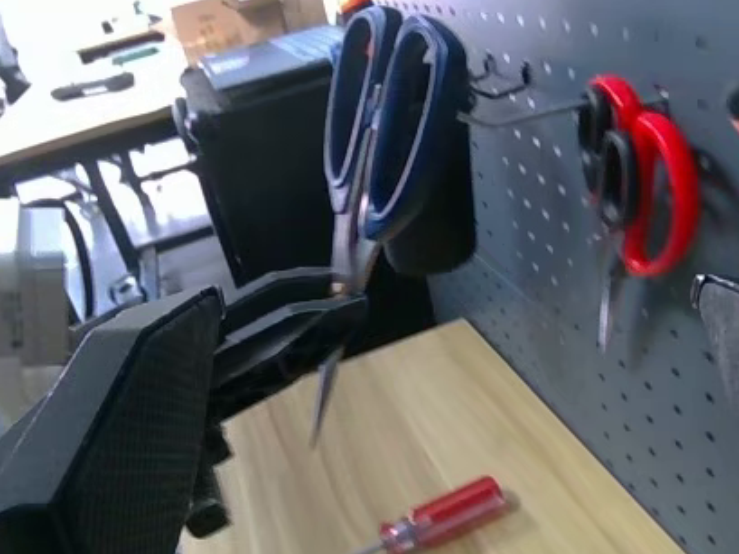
**Question:** Is the red-handled screwdriver at 405,527 less than 30 centimeters away from where the picture was taken? (yes/no)
**Answer:** no

**Question:** Depth of the spot at 342,473 from the viewer? Tell me briefly.
**Answer:** Estimated at 53.1 centimeters.

**Question:** Could you check which is nearer to the camera, the spot at 279,509 or the spot at 629,405? Tell me briefly.
**Answer:** Looks like the spot at 629,405.

**Question:** Is the spot at 674,233 nearer to the camera than the spot at 579,477, or the other way round? Tell me briefly.
**Answer:** The spot at 674,233 is closer to the camera.

**Question:** Work out which of the spot at 701,130 and the spot at 561,271 is closer to the camera. Tell me briefly.
**Answer:** the spot at 701,130

**Question:** what's the real distance the red-handled screwdriver at 405,527 to the spot at 674,233
Tell me briefly.
**Answer:** I get 26.0 centimeters.

**Question:** How far is it from the spot at 629,405 over to the spot at 701,130? Tell me briefly.
**Answer:** I get 19.5 centimeters.

